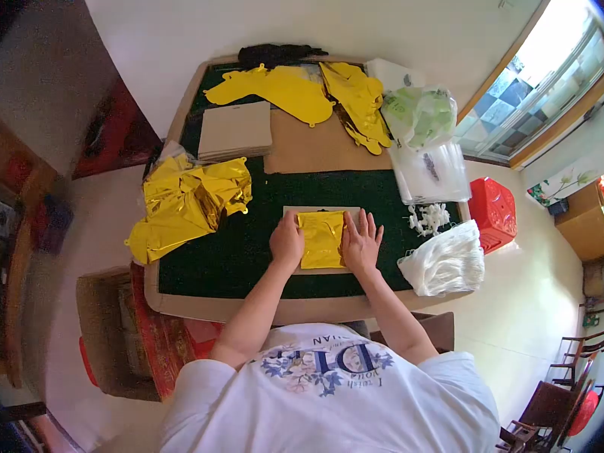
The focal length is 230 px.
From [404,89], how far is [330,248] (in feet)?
1.920

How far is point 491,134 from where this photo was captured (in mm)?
1444

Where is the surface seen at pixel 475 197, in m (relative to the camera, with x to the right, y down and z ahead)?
(0.897, -0.147, 0.948)

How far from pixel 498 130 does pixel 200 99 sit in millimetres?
2225

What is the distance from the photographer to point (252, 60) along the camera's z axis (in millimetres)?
716

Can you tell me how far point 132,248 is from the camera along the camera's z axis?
1.538ft

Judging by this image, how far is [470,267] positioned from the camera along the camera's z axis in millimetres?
522

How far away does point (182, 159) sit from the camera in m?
0.567

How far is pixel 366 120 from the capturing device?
0.661m

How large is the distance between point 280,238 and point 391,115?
54.1cm

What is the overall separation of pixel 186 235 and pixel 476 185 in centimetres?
129.7

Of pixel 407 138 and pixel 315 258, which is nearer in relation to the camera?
pixel 315 258

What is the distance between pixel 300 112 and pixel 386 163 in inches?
11.82

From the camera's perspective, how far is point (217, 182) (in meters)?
0.534

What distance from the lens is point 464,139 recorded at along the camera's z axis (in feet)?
5.072

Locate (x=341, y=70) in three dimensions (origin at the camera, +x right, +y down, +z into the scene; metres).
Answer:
(0.148, -0.597, 0.731)

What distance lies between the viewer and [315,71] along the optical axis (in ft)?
2.351

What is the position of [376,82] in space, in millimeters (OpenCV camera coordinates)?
(275, -533, 709)

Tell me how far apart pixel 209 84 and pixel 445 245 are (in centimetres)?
93.6
